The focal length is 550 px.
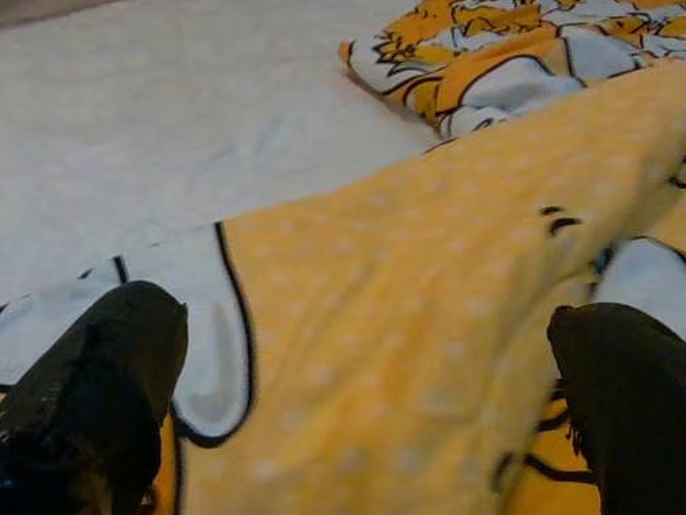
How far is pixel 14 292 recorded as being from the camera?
38.9 centimetres

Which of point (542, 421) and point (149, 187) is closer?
point (542, 421)

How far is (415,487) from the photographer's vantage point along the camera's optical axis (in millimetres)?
217

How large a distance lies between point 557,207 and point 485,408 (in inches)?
4.88

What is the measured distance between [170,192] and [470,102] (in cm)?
28.5

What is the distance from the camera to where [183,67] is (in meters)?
0.815

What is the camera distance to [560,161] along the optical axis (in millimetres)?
347

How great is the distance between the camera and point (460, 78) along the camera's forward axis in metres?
0.543

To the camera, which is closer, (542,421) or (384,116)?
(542,421)

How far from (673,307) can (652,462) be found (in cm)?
24.3

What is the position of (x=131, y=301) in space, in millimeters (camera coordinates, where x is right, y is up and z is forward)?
(-35, -7, 92)

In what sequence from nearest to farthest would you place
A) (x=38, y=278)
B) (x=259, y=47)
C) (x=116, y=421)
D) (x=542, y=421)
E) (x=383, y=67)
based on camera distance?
(x=116, y=421), (x=542, y=421), (x=38, y=278), (x=383, y=67), (x=259, y=47)

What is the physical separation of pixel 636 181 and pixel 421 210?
0.410 ft

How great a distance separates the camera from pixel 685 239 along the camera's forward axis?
1.056ft

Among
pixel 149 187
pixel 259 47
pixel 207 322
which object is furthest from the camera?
pixel 259 47

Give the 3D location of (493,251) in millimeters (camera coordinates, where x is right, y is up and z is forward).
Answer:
(76, 3, 288)

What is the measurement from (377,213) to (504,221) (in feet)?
0.312

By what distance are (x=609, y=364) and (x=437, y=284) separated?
0.203m

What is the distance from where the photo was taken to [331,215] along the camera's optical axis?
0.383 metres

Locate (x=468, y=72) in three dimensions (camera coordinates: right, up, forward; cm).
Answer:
(12.0, 17.6, 54.1)

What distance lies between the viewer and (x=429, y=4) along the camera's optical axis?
1.021 metres

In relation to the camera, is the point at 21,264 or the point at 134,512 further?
the point at 21,264

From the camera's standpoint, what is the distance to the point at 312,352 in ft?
0.933
